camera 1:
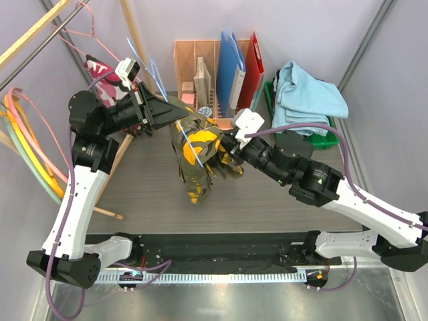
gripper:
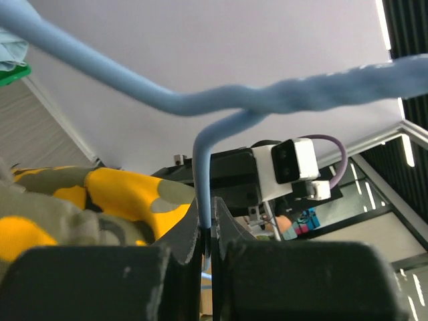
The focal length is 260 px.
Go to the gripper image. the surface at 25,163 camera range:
61 centimetres.
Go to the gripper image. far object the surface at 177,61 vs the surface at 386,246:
The surface at 386,246.
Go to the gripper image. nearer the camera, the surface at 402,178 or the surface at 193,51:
The surface at 193,51.
